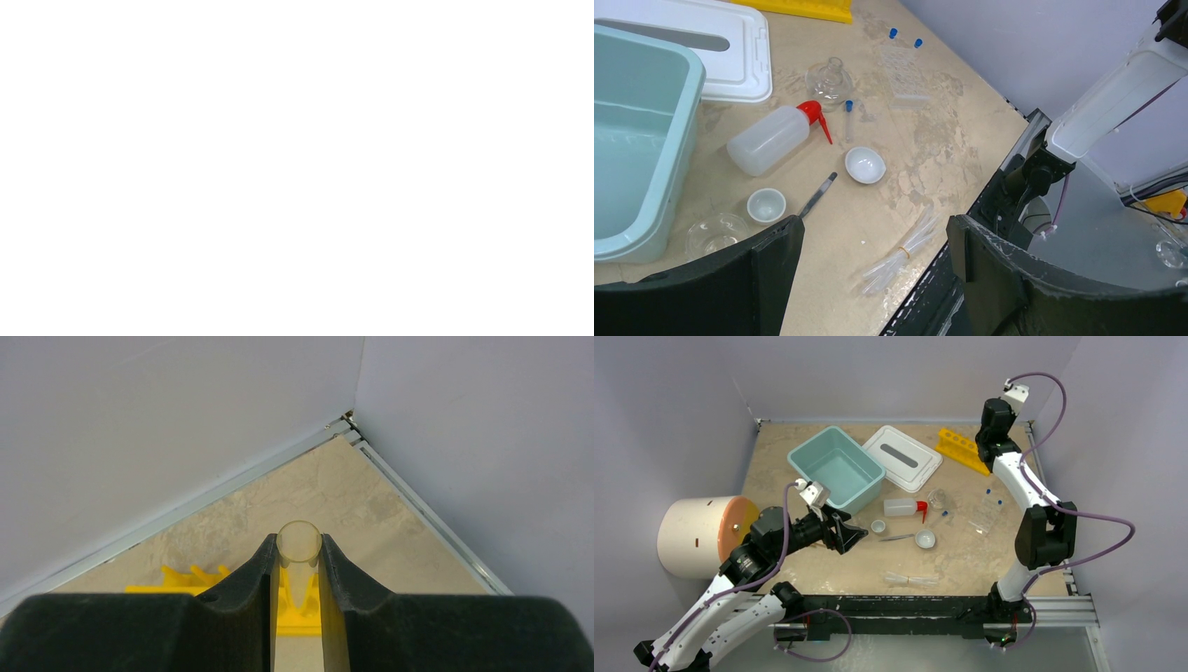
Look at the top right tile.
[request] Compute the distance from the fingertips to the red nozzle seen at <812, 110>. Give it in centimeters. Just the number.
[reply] 35.0
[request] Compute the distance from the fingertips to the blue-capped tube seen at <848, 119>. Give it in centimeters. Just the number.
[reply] 40.3
